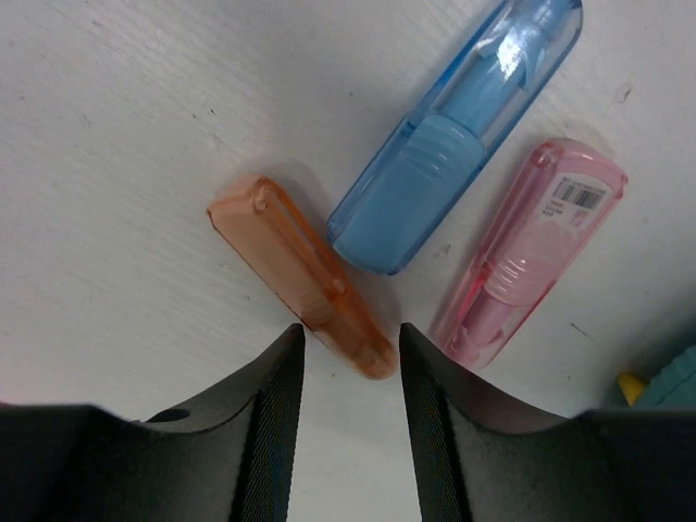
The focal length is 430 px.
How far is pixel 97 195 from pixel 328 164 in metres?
0.072

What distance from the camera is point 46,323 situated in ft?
0.515

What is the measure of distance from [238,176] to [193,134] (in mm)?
17

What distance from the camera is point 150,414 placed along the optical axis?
0.186m

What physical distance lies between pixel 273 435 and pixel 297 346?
1.60 inches

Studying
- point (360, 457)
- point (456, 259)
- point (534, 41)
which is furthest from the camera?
point (360, 457)

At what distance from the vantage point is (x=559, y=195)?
0.117m

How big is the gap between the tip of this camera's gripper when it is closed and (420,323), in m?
0.026

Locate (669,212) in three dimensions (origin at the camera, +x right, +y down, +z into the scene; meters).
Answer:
(0.097, -0.017, 0.130)

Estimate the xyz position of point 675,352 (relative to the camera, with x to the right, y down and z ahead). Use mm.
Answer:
(122, 33, 162)

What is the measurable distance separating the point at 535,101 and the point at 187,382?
6.30 inches

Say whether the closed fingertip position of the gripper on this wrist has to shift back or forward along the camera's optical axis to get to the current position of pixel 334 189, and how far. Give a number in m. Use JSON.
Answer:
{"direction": "back", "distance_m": 0.022}

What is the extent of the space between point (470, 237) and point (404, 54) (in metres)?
0.058

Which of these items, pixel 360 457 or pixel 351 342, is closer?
pixel 351 342

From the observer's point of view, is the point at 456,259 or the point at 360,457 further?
the point at 360,457

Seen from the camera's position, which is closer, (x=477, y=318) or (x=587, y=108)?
(x=587, y=108)

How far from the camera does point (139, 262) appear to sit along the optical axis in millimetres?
142

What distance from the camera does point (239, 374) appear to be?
9.8cm

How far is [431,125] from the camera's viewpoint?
0.349 feet

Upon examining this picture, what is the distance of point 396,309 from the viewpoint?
6.00 inches

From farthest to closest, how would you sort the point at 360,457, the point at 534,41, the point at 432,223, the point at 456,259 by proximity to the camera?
1. the point at 360,457
2. the point at 456,259
3. the point at 432,223
4. the point at 534,41

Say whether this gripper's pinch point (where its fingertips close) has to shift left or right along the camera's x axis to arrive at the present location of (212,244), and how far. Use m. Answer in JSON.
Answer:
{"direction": "left", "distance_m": 0.045}

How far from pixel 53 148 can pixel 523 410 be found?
0.138 meters

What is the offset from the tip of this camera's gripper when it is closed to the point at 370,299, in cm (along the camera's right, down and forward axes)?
(0.6, -0.7, 0.1)

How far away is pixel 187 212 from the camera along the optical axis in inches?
5.19

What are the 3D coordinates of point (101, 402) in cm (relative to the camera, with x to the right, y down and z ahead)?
(-10.9, 5.8, 18.1)

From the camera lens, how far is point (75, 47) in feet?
0.350
